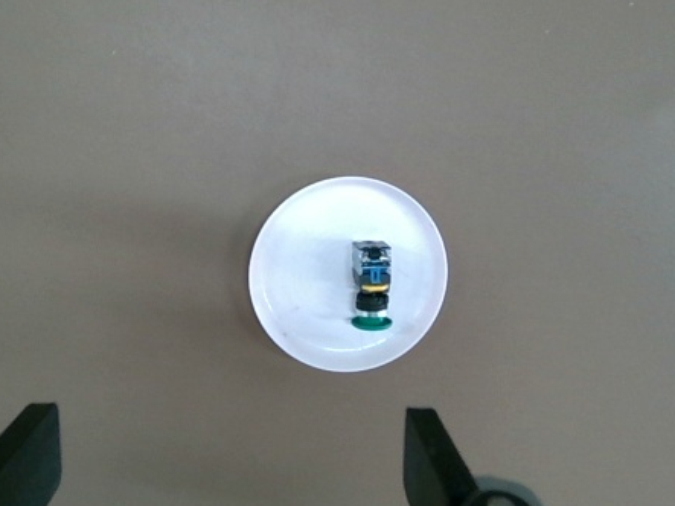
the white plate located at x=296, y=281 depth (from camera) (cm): 55.2
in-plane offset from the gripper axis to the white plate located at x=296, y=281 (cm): right by 3.3, down by 5.5
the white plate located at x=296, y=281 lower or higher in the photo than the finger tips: higher
